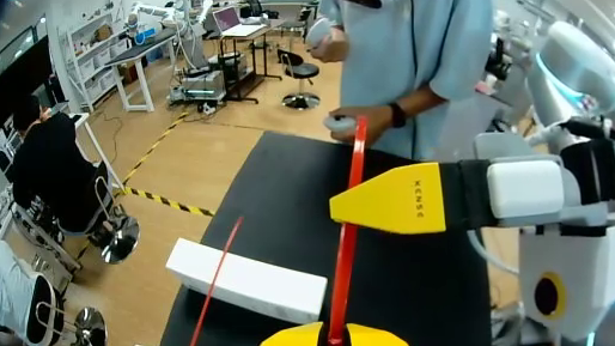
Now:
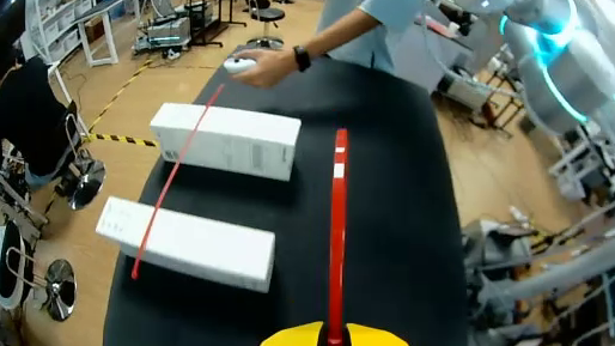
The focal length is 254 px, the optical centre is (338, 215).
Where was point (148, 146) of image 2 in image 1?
[183, 210]
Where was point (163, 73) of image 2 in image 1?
[198, 129]
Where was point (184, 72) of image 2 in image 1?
[220, 130]
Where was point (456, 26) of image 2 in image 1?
[493, 79]
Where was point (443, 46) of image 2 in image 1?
[483, 102]
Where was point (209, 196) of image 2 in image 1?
[235, 338]
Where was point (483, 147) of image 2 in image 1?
hidden
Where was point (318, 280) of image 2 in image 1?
out of view
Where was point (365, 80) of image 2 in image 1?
hidden
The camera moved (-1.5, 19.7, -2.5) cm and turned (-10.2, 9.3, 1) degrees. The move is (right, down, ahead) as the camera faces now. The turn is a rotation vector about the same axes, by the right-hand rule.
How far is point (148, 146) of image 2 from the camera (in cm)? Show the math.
Same point in image 1: (183, 210)
Lens distortion: too large to triangulate
Depth by eye ≈ 126.9 cm
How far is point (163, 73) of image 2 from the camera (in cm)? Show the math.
Same point in image 1: (198, 129)
Lens distortion: too large to triangulate
Depth by eye ≈ 159.1 cm
